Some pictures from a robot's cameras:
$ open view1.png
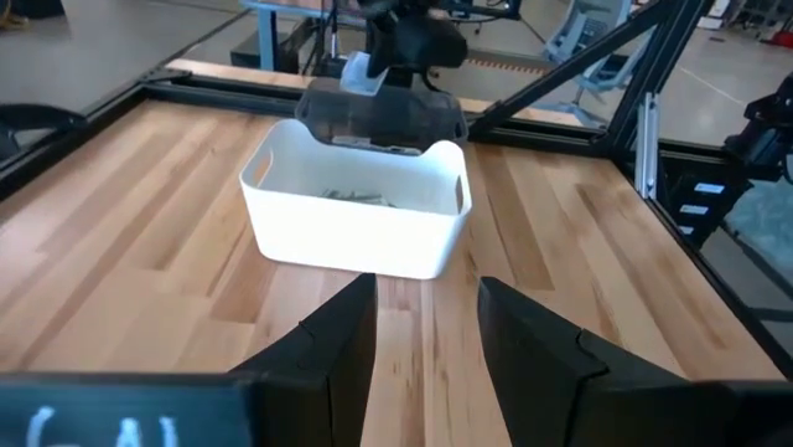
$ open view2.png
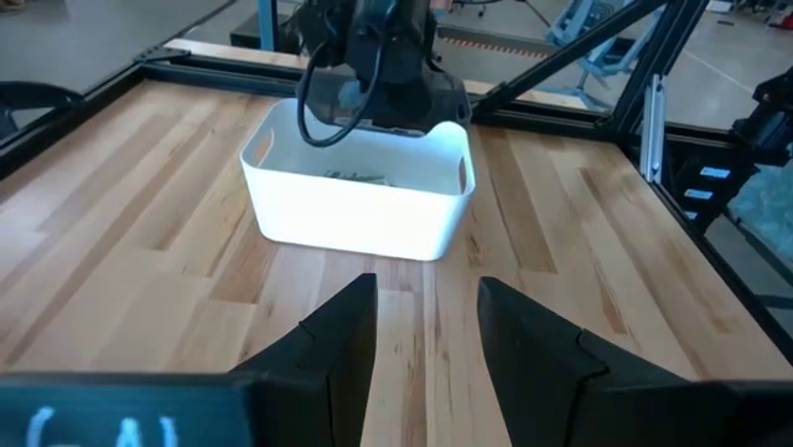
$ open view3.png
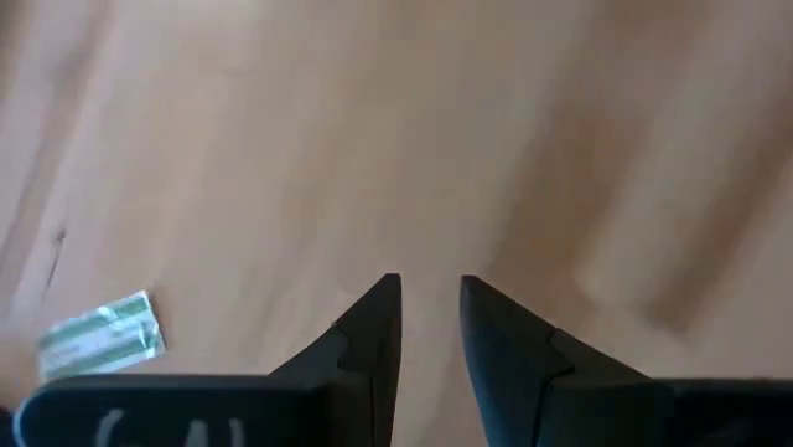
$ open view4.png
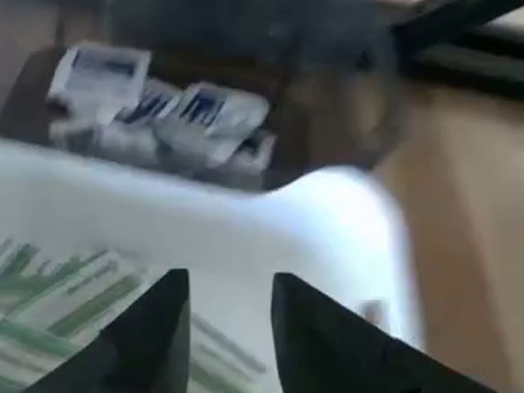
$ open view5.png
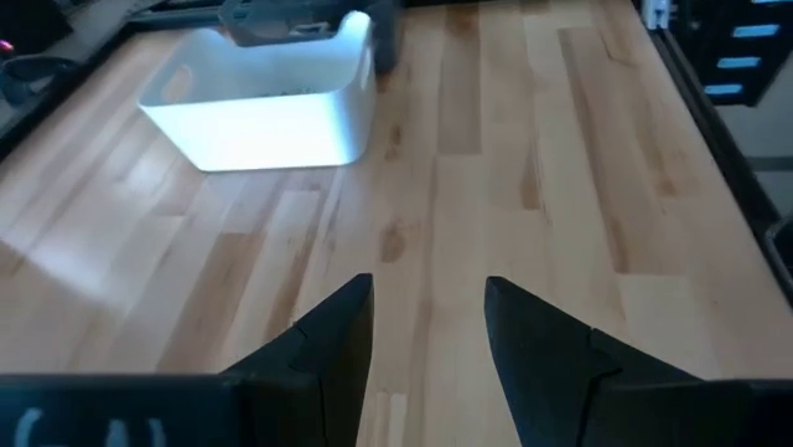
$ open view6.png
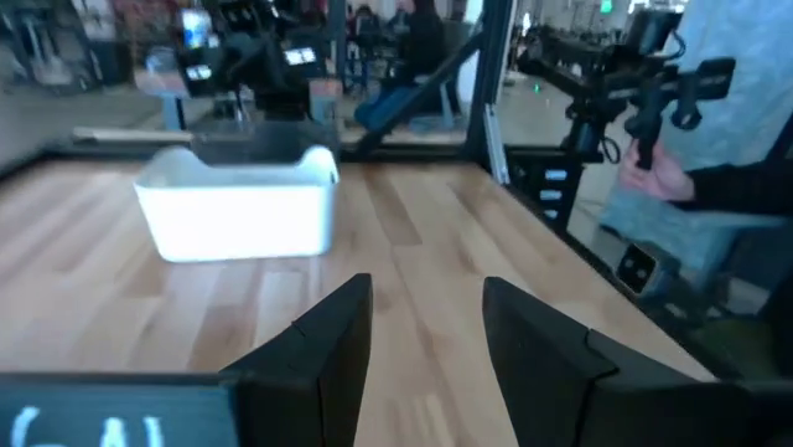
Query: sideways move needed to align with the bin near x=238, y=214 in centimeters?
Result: 17.1 centimeters left, roughly.
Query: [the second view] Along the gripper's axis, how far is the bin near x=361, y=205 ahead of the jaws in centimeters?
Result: Around 21.0 centimeters forward.
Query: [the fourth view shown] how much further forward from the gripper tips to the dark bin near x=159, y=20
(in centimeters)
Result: The dark bin near x=159, y=20: 24.1 centimeters.
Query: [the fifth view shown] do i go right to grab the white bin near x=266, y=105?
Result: no
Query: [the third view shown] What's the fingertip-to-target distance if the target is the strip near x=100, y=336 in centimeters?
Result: The strip near x=100, y=336 is 20.5 centimeters away.
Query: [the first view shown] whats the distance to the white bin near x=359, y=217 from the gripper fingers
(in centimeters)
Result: roughly 21.5 centimeters
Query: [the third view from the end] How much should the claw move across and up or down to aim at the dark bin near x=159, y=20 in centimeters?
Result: Needs 3.3 centimeters left and 6.0 centimeters up to point at the dark bin near x=159, y=20.
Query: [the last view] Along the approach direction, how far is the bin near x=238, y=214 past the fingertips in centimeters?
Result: Something like 28.1 centimeters.
